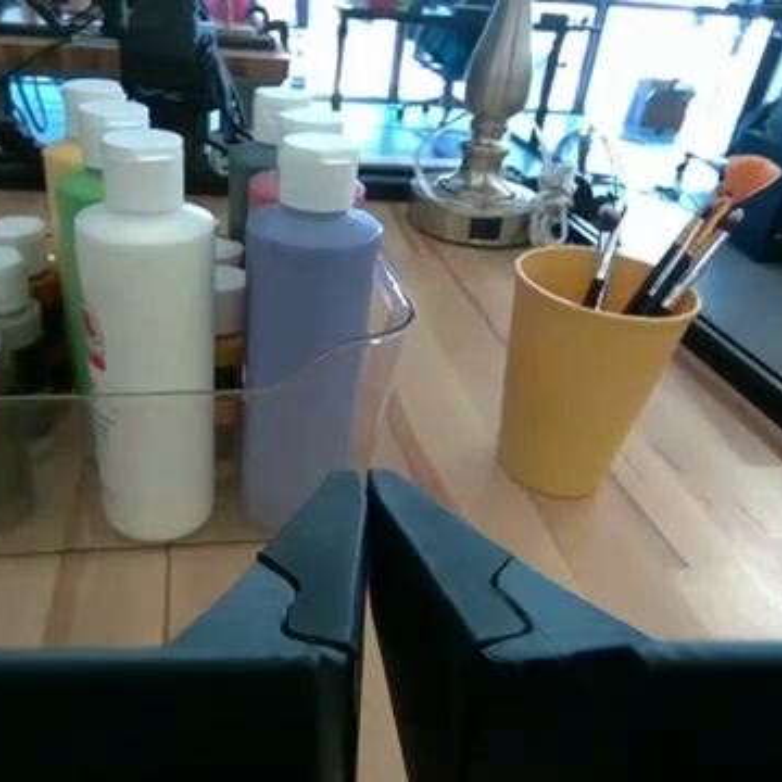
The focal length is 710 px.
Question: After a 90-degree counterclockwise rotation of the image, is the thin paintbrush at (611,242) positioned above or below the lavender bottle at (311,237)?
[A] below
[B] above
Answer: B

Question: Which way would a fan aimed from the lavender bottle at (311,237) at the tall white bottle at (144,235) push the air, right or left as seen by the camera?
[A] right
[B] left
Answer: B

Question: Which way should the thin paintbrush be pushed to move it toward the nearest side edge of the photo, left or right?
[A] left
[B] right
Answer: B

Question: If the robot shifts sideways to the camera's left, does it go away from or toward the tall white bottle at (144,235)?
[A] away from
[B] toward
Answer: B

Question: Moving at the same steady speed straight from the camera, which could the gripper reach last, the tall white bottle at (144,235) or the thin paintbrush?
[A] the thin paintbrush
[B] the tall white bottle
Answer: A

